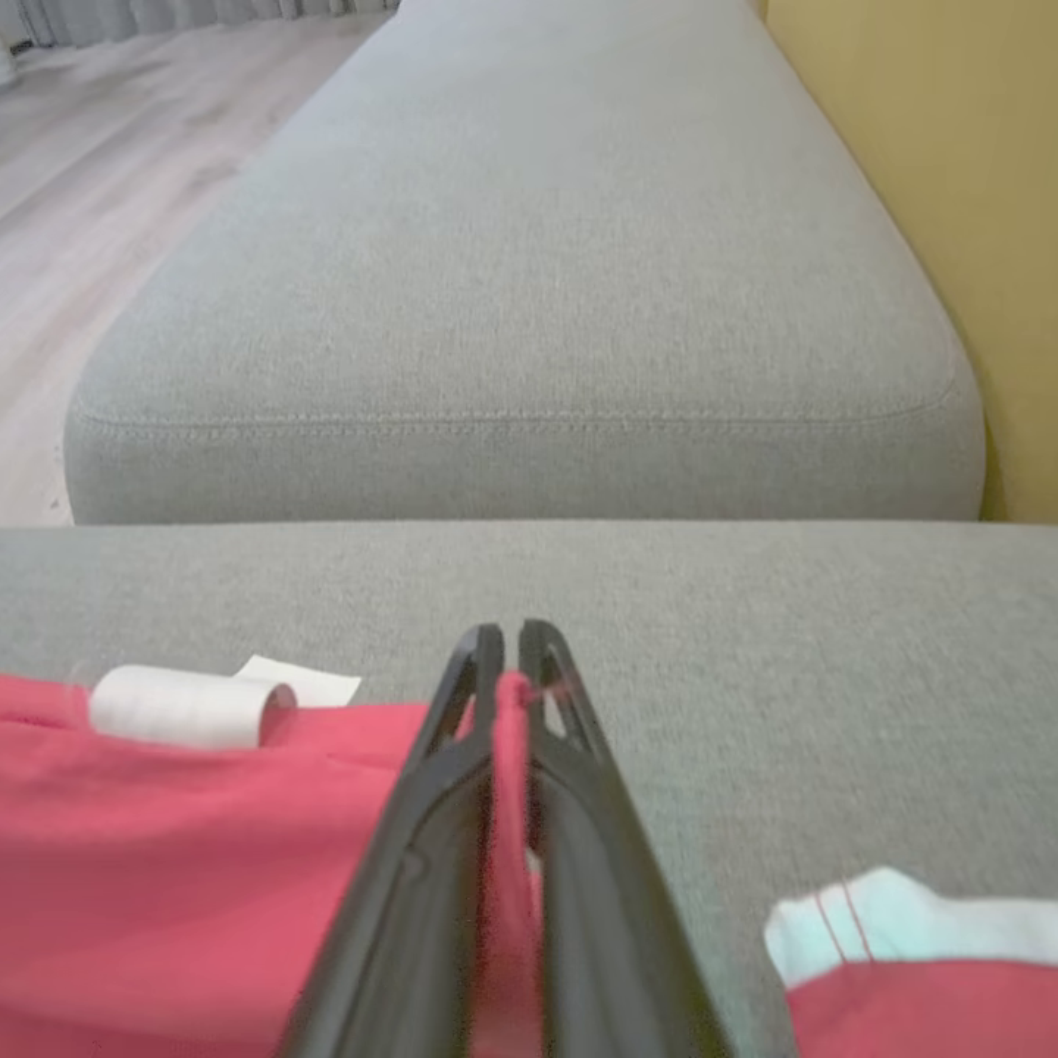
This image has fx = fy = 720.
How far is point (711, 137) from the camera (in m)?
0.545
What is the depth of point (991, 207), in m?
0.413
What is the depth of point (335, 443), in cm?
39.6
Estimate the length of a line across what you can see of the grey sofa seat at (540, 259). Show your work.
Real size ≈ 49.3 cm
Opposite edges: (165, 262), (913, 258)
Apparent size = √((913 − 165)² + (262 − 258)²) = 748 px
